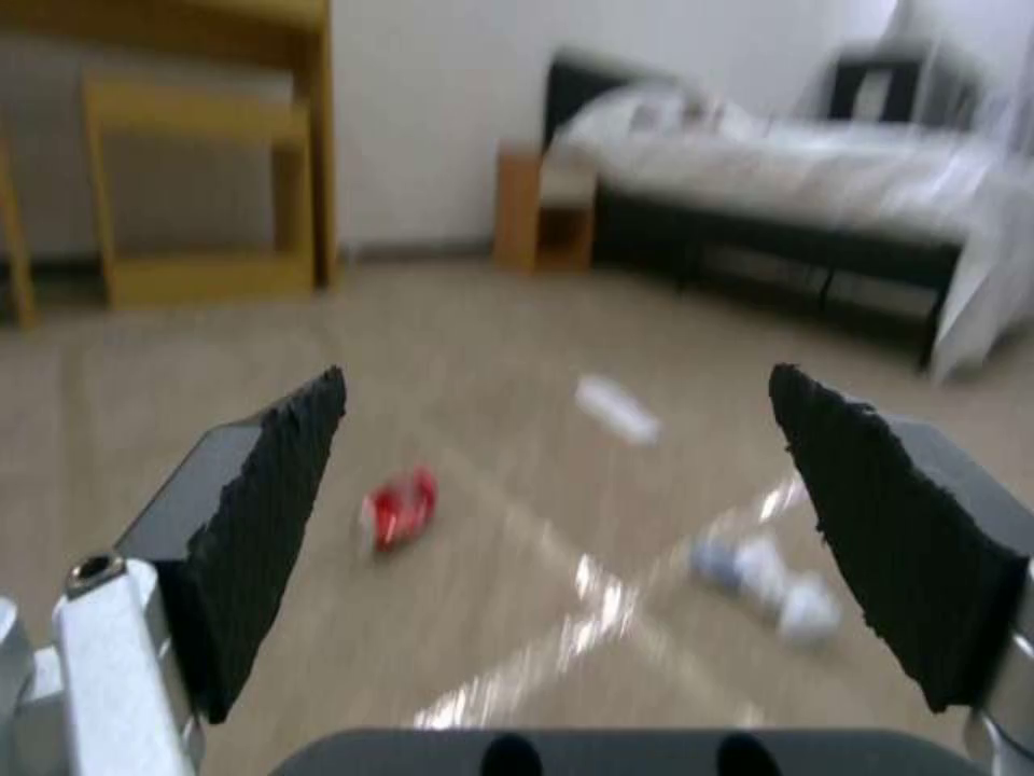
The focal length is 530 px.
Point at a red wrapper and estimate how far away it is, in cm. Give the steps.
Location: (396, 513)
Edge pixels: (359, 530), (436, 493)
Apparent size = √((436 - 359)² + (530 - 493)²) = 85 px
Actual size ≈ 12.3 cm
Depth = focal length · actual size / apparent size = 530 · 12.3 / 85 = 76.7 cm
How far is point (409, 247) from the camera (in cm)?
246.5
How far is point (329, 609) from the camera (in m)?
0.630
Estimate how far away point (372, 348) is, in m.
1.415
